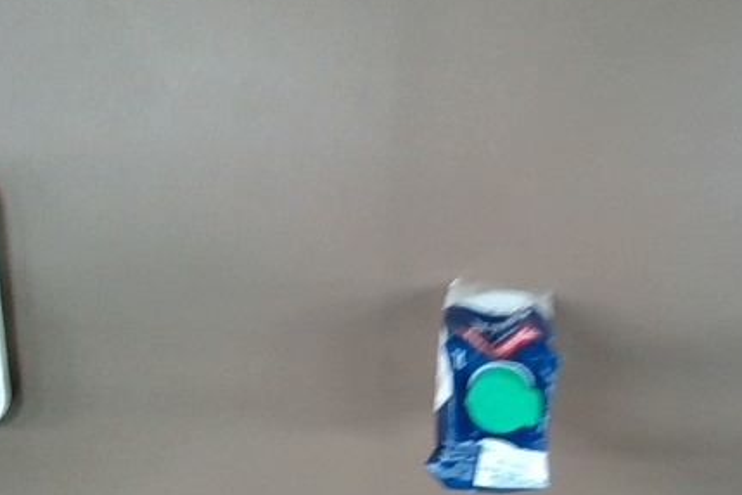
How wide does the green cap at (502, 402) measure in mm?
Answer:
roughly 37 millimetres
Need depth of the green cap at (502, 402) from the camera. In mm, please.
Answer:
roughly 324 millimetres
